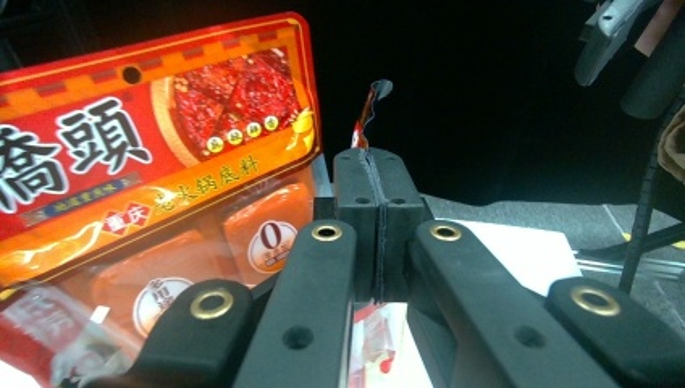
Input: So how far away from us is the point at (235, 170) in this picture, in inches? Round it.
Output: 8
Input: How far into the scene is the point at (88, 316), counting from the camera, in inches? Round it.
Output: 7
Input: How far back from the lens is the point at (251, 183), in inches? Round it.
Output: 8
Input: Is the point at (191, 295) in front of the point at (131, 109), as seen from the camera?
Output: Yep.
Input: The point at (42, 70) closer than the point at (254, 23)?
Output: Yep.
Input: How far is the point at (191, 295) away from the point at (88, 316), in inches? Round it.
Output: 6
